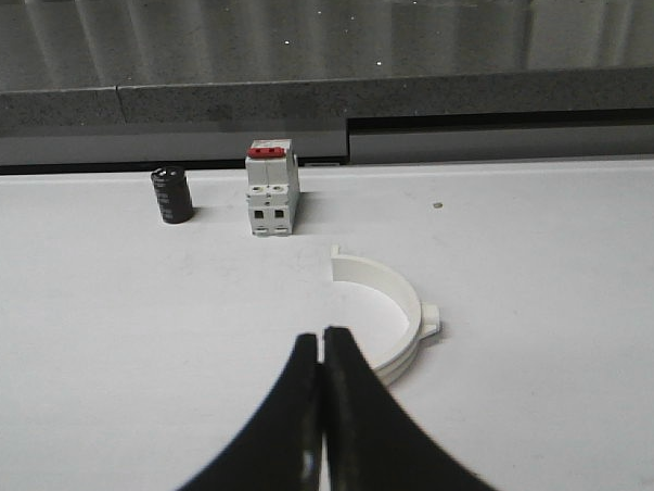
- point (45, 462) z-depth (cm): 29.1
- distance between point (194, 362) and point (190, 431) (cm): 5.3
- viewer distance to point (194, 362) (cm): 34.5
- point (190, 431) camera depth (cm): 30.1
